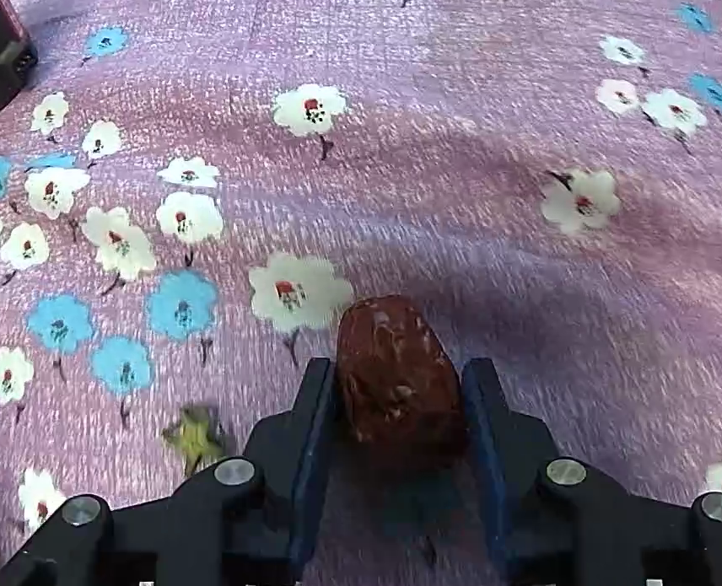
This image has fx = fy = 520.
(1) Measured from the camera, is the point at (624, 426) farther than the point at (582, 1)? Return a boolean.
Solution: False
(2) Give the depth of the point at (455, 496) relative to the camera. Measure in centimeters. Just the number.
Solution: 12.1
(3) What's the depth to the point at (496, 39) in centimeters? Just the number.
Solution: 17.8
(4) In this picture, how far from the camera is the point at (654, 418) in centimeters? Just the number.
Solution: 12.3
